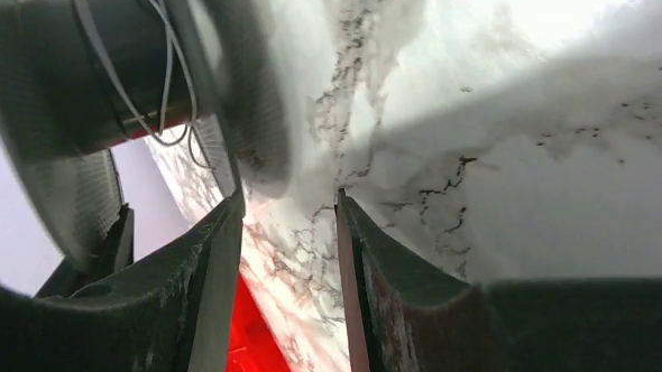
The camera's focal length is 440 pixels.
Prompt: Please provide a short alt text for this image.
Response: A dark gripper reaches over a white marble-patterned surface beside a black spool with a loose strand.

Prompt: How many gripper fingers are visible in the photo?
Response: There are two gripper fingers visible.

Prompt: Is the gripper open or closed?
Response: The gripper is open.

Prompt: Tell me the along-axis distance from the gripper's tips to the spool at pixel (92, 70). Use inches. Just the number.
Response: 2.8

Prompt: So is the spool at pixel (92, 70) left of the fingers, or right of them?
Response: left

